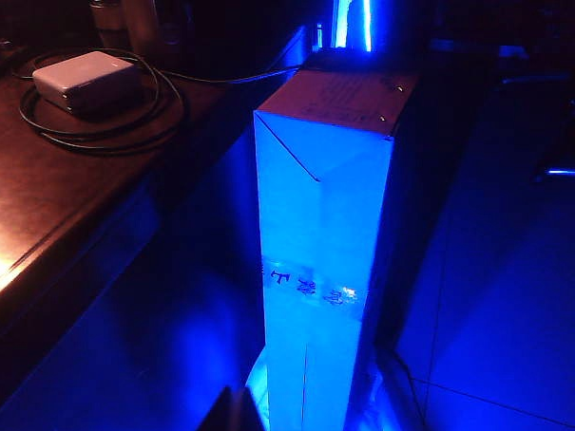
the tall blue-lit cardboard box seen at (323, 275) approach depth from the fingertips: 28 centimeters
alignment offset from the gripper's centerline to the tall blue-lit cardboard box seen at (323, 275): 5 centimeters to the right / 18 centimeters down
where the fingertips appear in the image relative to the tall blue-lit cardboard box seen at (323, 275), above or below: below
